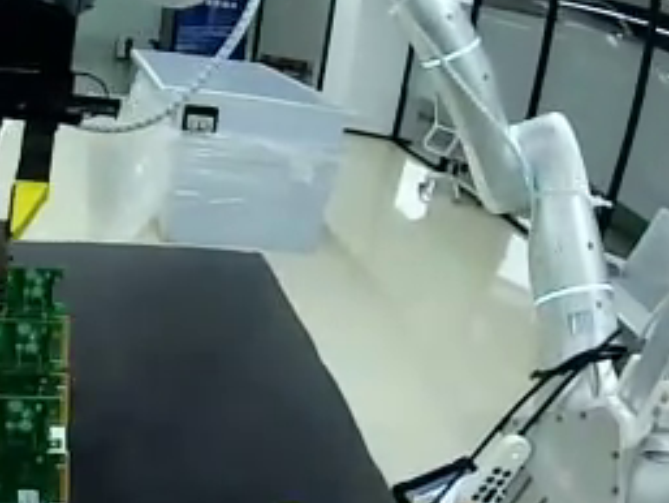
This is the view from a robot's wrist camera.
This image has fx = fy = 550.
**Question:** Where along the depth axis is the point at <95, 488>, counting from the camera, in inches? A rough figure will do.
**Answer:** About 15 inches from the camera.

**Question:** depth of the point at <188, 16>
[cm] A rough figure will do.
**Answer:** I'd estimate 471 centimetres.

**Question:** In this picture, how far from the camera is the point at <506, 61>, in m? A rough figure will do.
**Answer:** Its depth is about 4.79 metres.

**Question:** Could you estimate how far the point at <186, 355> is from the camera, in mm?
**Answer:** Maybe 581 millimetres.

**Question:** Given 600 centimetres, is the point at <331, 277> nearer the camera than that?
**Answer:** yep

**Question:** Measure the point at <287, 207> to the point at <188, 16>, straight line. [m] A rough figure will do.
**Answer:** Approximately 2.99 metres.

